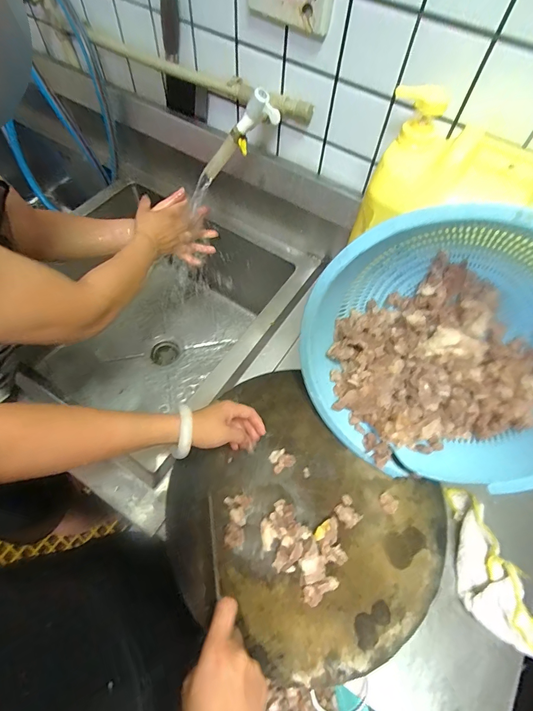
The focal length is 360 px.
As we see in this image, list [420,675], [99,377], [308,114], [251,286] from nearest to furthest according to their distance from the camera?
[420,675], [308,114], [99,377], [251,286]

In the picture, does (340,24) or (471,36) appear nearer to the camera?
(471,36)

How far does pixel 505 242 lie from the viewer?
453 mm

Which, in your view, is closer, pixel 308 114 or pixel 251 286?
pixel 308 114

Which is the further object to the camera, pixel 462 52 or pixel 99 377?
pixel 99 377

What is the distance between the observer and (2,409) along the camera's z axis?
0.331m

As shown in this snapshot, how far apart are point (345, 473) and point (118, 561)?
330 millimetres

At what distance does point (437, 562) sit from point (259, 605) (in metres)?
0.246

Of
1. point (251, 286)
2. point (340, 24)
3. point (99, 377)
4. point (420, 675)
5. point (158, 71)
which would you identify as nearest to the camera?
point (420, 675)

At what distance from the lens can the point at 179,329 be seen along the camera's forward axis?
102.4cm

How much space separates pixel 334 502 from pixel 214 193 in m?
0.674

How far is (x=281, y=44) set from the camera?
0.585 metres

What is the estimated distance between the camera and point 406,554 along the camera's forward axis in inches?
19.32

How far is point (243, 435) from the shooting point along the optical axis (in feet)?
1.638

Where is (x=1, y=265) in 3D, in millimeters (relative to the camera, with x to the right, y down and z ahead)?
(-265, -90, 357)

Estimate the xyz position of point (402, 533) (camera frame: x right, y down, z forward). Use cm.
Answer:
(19.2, 25.0, 50.2)

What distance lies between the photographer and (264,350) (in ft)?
2.217

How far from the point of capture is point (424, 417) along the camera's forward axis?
531mm

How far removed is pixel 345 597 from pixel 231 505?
0.616 feet

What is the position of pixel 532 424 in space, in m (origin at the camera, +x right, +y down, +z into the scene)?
(0.359, 0.093, 0.482)

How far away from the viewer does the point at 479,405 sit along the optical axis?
51.2 cm

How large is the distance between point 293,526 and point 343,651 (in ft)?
0.489

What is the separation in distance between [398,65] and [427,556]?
0.691 meters
